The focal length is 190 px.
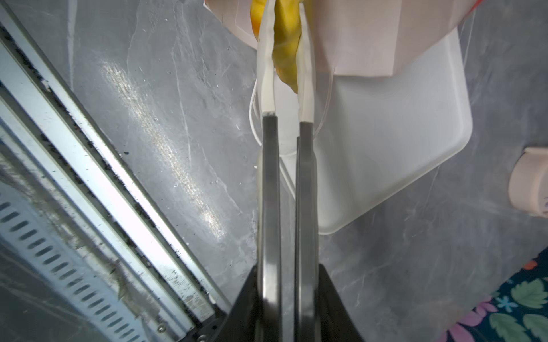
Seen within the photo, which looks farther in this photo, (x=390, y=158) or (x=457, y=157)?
(x=457, y=157)

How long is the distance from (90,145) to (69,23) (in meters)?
0.11

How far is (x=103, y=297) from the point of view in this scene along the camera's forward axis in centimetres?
22.4

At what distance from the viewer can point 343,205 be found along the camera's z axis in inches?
11.29

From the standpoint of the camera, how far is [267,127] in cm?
8.5

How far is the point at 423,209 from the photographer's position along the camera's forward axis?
1.091 ft

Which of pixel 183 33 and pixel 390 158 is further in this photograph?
pixel 390 158

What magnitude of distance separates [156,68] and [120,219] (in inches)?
6.44

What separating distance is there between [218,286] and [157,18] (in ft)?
1.02

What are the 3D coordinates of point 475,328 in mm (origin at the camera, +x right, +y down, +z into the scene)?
(431, 353, 440)

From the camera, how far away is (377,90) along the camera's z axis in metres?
0.27

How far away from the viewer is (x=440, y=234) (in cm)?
35.4

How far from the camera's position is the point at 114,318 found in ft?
0.76

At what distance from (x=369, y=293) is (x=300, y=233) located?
1.129 ft

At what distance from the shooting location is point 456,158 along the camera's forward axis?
13.03 inches

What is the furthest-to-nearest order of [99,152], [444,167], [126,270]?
[444,167] → [126,270] → [99,152]

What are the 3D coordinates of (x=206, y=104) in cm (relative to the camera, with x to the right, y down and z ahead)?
(-9.4, -6.6, 22.3)

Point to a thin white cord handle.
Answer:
[252,113]
